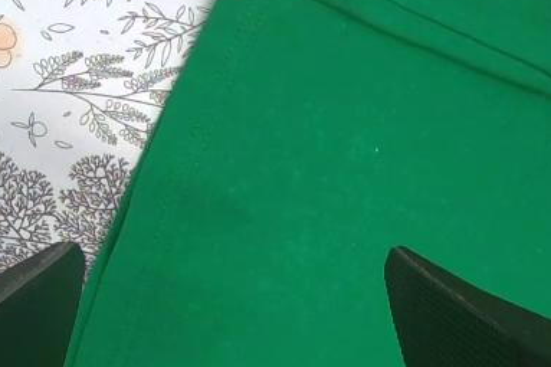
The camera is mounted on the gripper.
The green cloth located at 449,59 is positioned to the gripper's right.
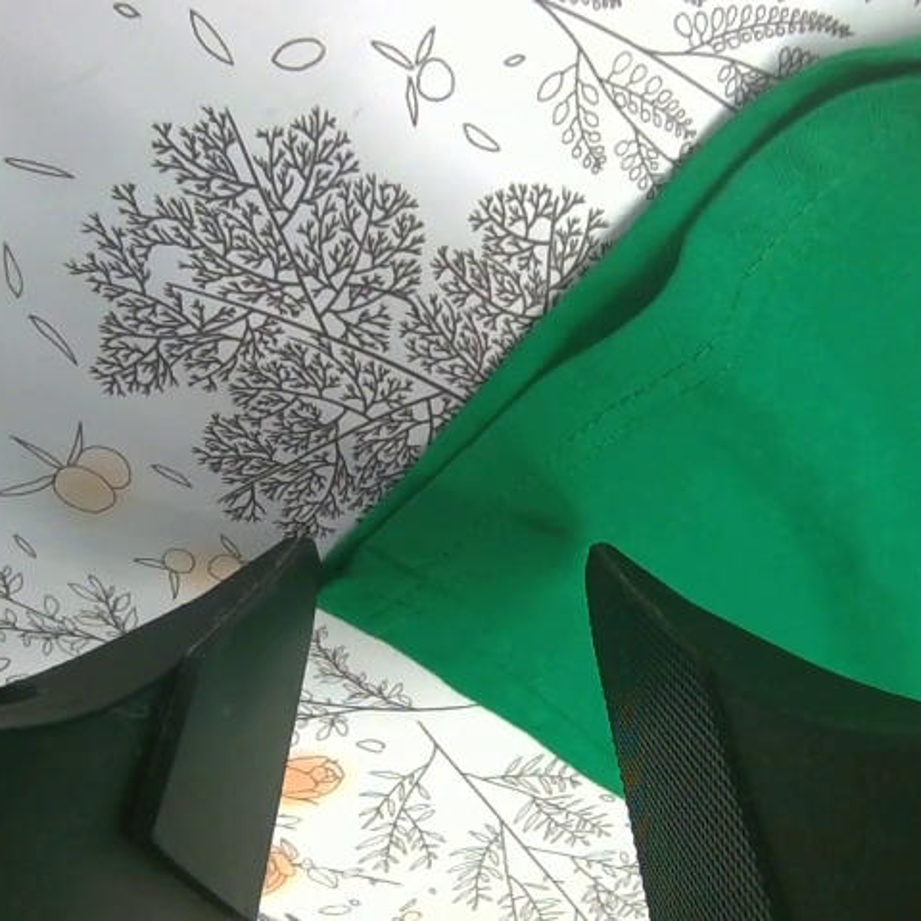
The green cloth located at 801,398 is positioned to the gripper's right.
